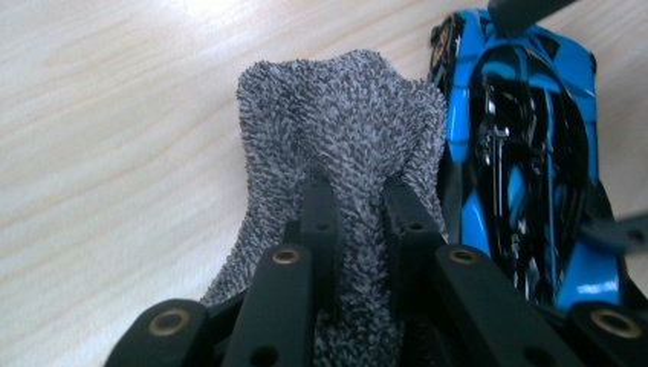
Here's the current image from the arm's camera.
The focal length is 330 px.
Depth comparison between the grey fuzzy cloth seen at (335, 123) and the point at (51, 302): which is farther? the point at (51, 302)
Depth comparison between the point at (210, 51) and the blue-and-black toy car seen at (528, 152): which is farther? the point at (210, 51)
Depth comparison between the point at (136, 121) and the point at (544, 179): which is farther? the point at (136, 121)
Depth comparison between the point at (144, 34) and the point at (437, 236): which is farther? the point at (144, 34)
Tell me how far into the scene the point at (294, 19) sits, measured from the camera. approximately 163 mm
